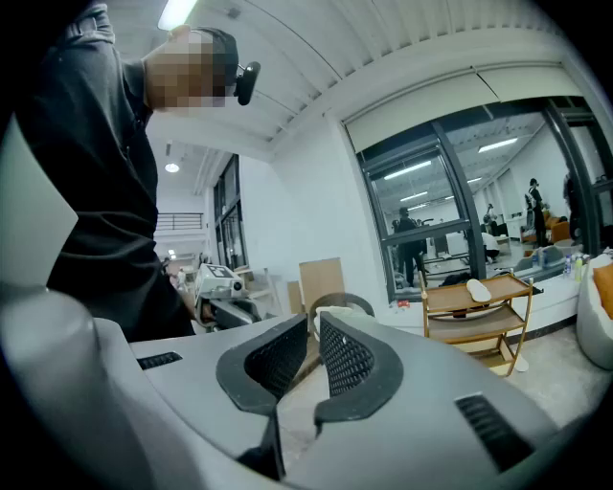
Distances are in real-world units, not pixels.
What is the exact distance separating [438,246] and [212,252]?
20.734ft

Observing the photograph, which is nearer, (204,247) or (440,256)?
(440,256)

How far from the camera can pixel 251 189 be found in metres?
2.493

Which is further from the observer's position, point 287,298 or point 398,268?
point 287,298

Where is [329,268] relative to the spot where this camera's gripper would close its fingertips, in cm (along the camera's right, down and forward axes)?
(18.3, 20.2, 140.7)

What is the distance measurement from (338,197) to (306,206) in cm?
43.3

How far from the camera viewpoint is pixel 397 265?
4.786 ft

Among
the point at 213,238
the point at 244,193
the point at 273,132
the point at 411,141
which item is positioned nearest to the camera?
the point at 411,141

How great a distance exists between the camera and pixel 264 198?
220.8cm

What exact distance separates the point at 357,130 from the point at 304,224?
1.264 meters

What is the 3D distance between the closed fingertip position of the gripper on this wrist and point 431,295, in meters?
1.037

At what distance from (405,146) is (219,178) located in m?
5.863

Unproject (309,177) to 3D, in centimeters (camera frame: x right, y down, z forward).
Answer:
(-2.9, -77.3, 158.7)

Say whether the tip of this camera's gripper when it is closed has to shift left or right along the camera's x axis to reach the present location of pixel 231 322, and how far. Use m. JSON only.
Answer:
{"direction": "left", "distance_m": 0.110}

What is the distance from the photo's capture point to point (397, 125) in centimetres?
108.0

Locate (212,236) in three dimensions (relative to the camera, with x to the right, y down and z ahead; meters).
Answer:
(-3.897, -0.292, 4.991)

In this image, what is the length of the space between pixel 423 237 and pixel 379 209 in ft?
1.704

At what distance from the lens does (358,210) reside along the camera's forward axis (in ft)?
4.119

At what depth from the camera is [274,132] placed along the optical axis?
1.787 metres

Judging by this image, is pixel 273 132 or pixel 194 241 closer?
pixel 273 132

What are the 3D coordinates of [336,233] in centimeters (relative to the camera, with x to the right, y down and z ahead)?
(24.1, -10.3, 142.5)

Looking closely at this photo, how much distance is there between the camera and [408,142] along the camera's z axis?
1.097 meters

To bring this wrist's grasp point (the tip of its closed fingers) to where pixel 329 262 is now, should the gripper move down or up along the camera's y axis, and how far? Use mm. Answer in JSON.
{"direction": "down", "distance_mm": 140}

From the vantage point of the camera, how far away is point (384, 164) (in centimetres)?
127.7

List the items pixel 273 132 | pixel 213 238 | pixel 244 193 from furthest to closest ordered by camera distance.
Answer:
pixel 213 238, pixel 244 193, pixel 273 132

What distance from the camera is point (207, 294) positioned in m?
0.214

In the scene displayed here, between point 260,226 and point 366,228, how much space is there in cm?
175.2
